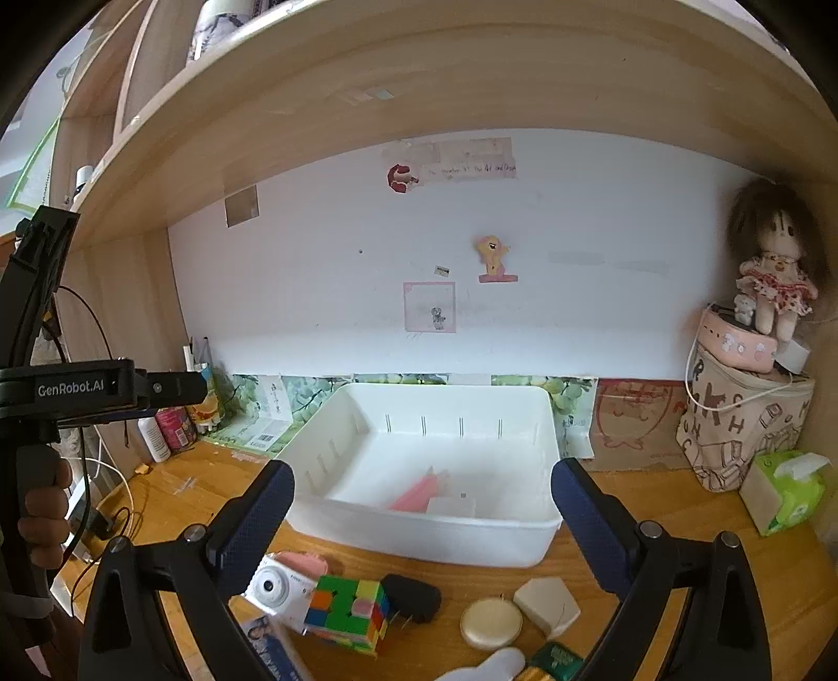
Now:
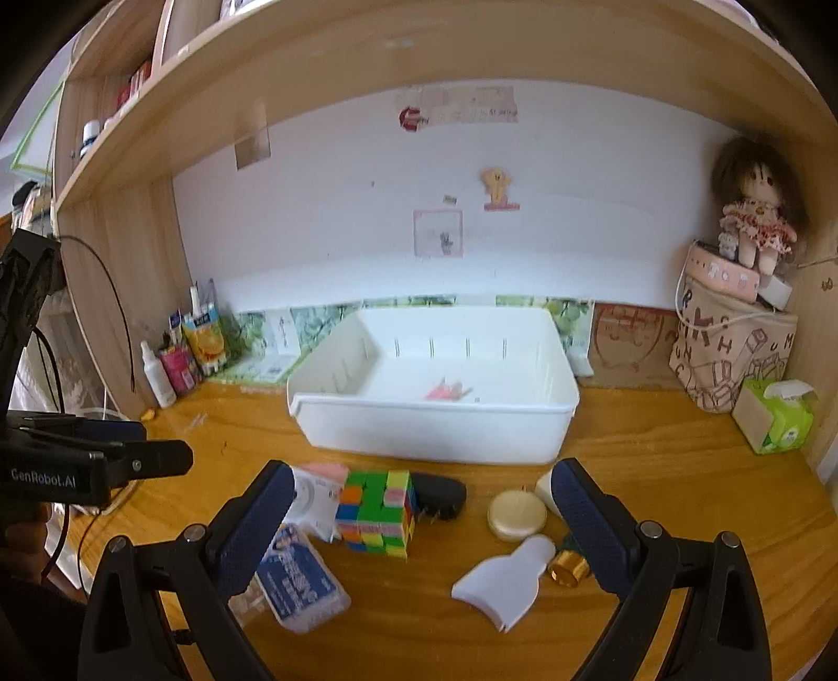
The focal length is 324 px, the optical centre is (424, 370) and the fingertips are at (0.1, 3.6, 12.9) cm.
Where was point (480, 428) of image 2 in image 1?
[461, 538]
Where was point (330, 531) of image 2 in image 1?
[303, 626]
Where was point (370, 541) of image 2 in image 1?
[339, 641]
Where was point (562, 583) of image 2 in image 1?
out of view
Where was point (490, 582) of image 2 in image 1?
out of view
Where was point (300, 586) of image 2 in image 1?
[273, 673]
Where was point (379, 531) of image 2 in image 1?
[346, 638]
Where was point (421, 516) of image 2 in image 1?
[394, 618]
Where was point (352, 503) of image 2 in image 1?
[321, 608]
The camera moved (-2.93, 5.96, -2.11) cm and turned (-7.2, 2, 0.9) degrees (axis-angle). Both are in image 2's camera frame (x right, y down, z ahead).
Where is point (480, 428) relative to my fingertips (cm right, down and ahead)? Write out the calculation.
Same point in image 1: (461, 538)
Lens distortion: too large to triangulate
Estimated depth ≈ 29.3 cm
Right of the camera ≈ 5.2 cm
Down from the camera ≈ 5.4 cm
From the fingertips = (right, down, depth) − fingertips = (5.2, 5.4, 29.3) − (0.1, 3.6, 12.9) = (5.1, 1.8, 16.4) cm
If I closed now, would that point be between the fingertips? no
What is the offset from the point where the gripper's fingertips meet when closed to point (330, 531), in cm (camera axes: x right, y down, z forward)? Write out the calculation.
Same point in image 1: (303, 626)
Lens distortion: too large to triangulate
Estimated depth ≈ 24.5 cm
Right of the camera ≈ -8.1 cm
Down from the camera ≈ 13.9 cm
From the fingertips = (right, down, depth) − fingertips = (-8.1, 13.9, 24.5) − (0.1, 3.6, 12.9) = (-8.2, 10.3, 11.6) cm
If I closed now, would that point be between the fingertips? no
